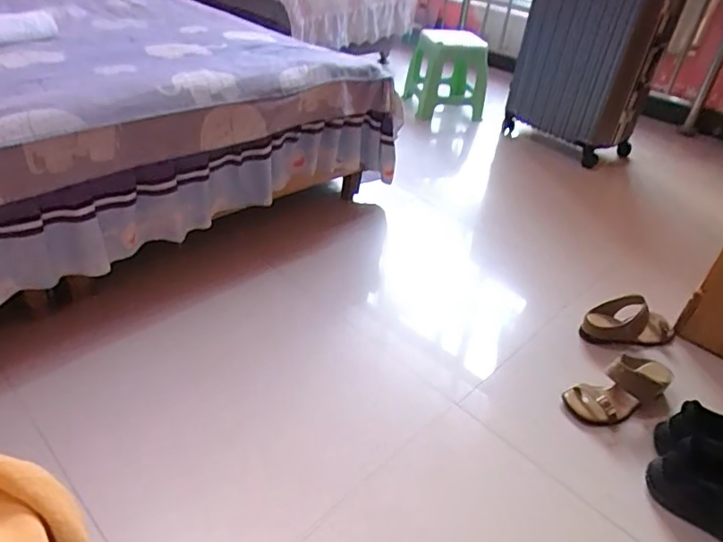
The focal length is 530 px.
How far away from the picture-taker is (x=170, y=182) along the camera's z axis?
109.5cm

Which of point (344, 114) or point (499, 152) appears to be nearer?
point (344, 114)

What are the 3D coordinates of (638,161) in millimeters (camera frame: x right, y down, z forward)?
(1139, -451, 2160)

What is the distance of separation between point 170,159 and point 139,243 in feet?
0.62

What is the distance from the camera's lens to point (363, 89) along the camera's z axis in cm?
135.4

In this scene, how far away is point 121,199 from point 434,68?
163.4cm

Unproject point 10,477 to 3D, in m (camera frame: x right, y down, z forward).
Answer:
(-0.128, 0.075, 0.192)

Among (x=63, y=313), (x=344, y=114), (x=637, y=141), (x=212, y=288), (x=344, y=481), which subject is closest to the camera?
(x=344, y=481)

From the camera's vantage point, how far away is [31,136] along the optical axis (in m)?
0.86

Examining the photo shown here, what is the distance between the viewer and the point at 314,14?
2.44 metres

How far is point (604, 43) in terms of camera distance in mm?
1883

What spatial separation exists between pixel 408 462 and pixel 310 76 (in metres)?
0.91

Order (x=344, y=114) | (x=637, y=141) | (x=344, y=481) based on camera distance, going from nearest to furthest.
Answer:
(x=344, y=481) → (x=344, y=114) → (x=637, y=141)

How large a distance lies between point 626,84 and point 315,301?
146.2cm

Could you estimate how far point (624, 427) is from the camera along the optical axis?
100.7 cm

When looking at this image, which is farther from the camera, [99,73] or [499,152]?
[499,152]

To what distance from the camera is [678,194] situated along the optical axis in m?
2.08

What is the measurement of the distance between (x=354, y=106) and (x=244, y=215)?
40.3cm

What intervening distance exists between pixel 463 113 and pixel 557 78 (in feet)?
1.55

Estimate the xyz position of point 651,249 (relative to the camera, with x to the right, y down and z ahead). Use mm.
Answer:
(1183, -89, 2141)

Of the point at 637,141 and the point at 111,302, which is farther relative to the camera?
the point at 637,141

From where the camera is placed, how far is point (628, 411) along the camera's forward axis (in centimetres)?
103.8

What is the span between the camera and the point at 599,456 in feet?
3.23
